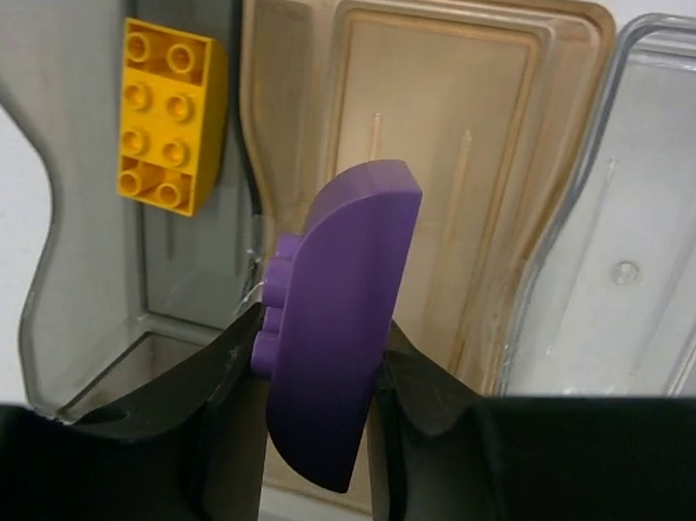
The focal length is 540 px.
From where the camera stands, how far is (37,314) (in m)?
0.269

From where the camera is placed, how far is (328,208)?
0.093 m

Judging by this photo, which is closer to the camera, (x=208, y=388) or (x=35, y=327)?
(x=208, y=388)

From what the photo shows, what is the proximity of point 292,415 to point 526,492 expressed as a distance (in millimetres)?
78

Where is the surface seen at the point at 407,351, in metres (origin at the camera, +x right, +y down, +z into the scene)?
(0.012, 0.018, 0.108)

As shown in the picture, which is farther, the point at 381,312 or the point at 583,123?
the point at 583,123

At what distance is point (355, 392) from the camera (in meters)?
0.100

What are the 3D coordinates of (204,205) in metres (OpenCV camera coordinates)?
(-0.059, -0.022, 0.219)

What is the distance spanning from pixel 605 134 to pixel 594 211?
0.026 meters

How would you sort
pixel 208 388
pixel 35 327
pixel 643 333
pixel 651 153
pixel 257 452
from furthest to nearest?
1. pixel 35 327
2. pixel 643 333
3. pixel 651 153
4. pixel 257 452
5. pixel 208 388

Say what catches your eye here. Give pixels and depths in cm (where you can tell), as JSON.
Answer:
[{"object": "clear container", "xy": [673, 226]}, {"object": "purple curved lego", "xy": [343, 307], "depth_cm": 9.4}, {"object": "yellow brick", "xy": [171, 113], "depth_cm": 18.2}, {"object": "grey container", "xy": [73, 265], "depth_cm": 25.1}]

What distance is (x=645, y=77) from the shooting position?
0.543ft

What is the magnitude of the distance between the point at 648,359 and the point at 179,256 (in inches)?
7.58

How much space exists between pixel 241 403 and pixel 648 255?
0.512 ft

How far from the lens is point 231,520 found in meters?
0.087

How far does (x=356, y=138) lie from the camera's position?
19.4cm

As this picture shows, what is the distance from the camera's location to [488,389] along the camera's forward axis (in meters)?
0.222

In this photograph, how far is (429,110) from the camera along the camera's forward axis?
0.184m
